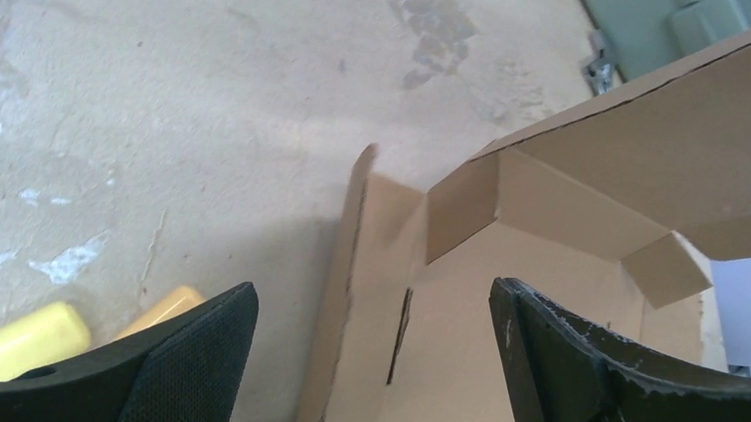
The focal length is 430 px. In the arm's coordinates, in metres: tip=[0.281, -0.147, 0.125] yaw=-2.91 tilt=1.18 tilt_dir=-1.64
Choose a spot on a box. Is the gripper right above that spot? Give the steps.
Box: at (658, 180)
Going straight down, the gripper lands at: (266, 296)
Offset right in the image ≈ 0.212 m
Offset up in the image ≈ 0.077 m
Image right, in the arm's axes = (cos(yaw), sin(yaw)) = (cos(-2.91), sin(-2.91)) = (-0.973, -0.230)
Image up, in the arm's axes = (-sin(yaw), cos(yaw)) = (0.230, -0.973)
Move = offset right × image right + offset up × image up = 0.212 × (-0.973, -0.230) + 0.077 × (0.230, -0.973) = (-0.189, -0.124) m
New position = tip + move = (0.281, -0.147) + (-0.189, -0.124) = (0.092, -0.271) m
Distance to move = √((-0.189)² + (-0.124)²) = 0.226 m
Lined up (within 0.02 m)? 0.226 ≥ 0.02, so no
